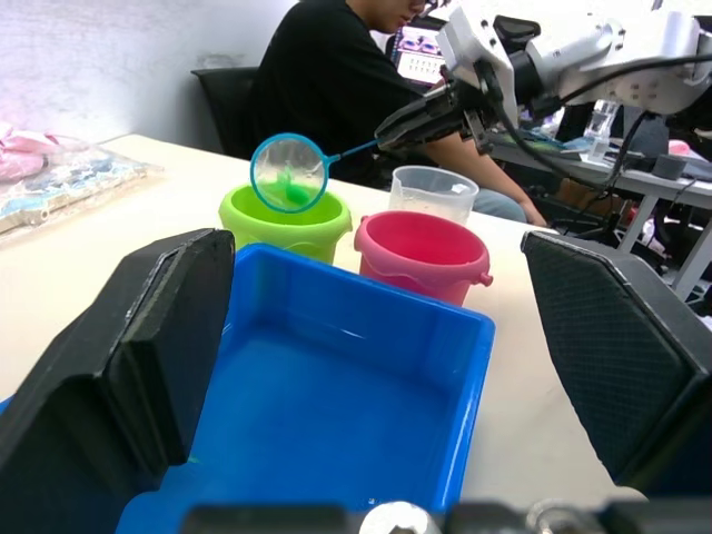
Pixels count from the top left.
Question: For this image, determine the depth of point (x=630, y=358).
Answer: About 6.4cm.

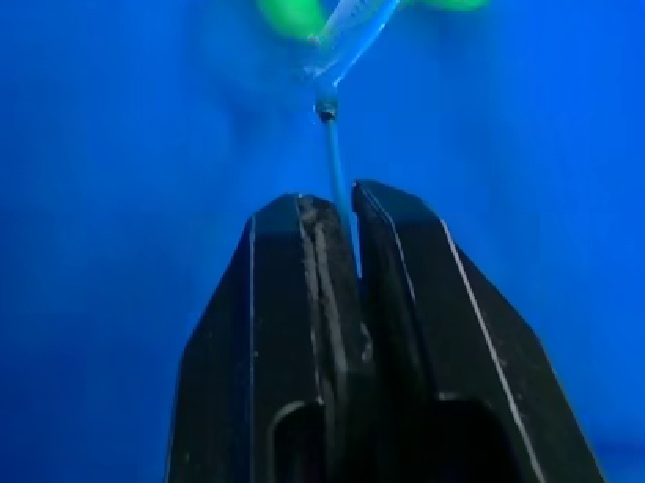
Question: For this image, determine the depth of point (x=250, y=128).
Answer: About 14.4cm.

